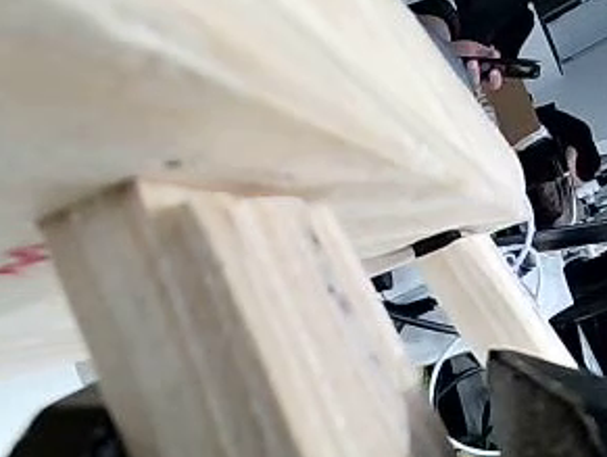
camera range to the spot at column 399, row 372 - 79 millimeters
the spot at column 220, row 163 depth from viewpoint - 70 millimeters
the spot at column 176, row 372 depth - 63 millimeters
